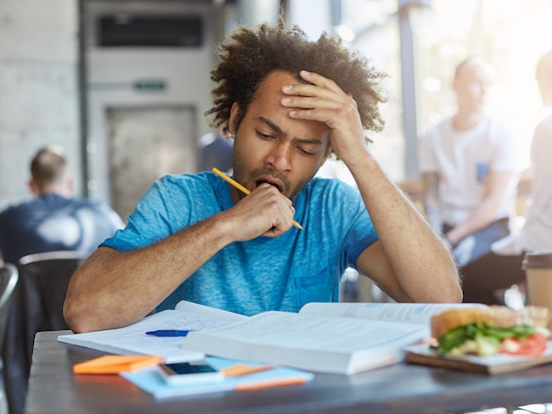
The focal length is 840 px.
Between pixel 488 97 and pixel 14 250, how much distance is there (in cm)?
228

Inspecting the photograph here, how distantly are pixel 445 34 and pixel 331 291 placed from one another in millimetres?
4053

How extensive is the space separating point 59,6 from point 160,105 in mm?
4863

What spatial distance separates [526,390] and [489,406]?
3 cm

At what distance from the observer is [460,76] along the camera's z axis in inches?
151

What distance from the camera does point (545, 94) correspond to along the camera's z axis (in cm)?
305

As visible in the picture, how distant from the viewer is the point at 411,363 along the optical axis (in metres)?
0.81

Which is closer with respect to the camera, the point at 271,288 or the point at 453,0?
the point at 271,288

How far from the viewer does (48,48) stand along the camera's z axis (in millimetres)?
6970

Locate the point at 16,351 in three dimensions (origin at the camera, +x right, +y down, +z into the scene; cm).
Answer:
(-85, 47, 276)

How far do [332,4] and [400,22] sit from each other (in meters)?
1.82

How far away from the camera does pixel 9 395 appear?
271 cm

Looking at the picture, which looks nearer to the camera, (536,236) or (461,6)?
(536,236)

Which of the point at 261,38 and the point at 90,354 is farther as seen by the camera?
the point at 261,38

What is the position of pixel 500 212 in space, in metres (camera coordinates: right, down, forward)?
(0.99, 0.02, 3.70)

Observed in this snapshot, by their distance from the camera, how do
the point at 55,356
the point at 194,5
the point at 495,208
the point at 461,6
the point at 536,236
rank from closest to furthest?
1. the point at 55,356
2. the point at 536,236
3. the point at 495,208
4. the point at 461,6
5. the point at 194,5

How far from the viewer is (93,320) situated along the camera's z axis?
1255 millimetres

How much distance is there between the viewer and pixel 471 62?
384cm

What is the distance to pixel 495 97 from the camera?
4.71 meters

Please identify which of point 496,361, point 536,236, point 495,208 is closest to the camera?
point 496,361

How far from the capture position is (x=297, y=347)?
801mm

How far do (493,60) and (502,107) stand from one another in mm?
302

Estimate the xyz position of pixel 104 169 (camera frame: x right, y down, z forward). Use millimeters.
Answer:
(-2375, -514, 11655)
